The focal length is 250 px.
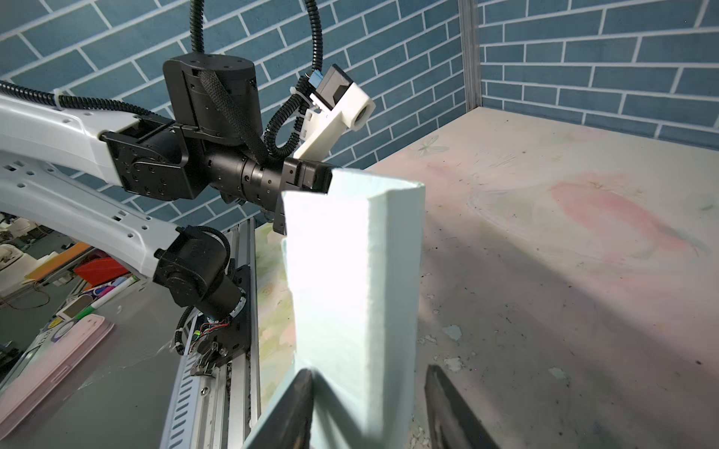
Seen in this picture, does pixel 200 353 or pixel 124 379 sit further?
pixel 124 379

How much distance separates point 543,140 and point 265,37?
0.613 metres

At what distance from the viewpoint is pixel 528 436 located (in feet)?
0.722

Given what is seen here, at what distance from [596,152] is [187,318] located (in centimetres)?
78.8

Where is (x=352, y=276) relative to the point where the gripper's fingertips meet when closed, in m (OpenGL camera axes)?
(-0.002, 0.040, 0.027)

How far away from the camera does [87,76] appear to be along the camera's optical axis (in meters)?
0.466

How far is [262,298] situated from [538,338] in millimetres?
417

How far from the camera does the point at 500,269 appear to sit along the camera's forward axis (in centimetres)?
34.3

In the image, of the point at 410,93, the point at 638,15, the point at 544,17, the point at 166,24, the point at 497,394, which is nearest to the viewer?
the point at 497,394

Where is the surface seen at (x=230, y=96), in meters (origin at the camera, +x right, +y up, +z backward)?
(-0.116, 0.111, -0.217)

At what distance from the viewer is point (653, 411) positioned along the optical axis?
0.205m

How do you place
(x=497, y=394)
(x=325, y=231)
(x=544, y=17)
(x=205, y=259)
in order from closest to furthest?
(x=325, y=231) < (x=497, y=394) < (x=205, y=259) < (x=544, y=17)

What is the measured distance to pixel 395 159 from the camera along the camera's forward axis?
675 millimetres

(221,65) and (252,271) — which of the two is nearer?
(221,65)

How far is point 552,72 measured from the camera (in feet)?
1.825

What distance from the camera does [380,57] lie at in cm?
64.3

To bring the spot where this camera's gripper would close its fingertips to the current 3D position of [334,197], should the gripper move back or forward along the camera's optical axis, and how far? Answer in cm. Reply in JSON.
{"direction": "back", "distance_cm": 2.8}

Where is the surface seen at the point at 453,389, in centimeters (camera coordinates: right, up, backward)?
(2.8, -4.6, -8.1)

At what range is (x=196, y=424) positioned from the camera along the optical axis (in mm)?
327

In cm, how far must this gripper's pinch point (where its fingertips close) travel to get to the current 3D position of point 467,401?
21.4

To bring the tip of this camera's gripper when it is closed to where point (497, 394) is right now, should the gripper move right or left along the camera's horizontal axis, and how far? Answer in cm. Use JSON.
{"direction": "right", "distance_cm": 13.0}

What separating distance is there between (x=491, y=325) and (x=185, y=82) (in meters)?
0.381

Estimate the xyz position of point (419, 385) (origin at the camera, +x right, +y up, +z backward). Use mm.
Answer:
(58, -153, -275)

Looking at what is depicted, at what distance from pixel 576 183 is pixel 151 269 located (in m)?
0.638

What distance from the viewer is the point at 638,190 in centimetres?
36.1

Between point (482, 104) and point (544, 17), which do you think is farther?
point (482, 104)

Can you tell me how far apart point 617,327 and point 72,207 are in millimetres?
613
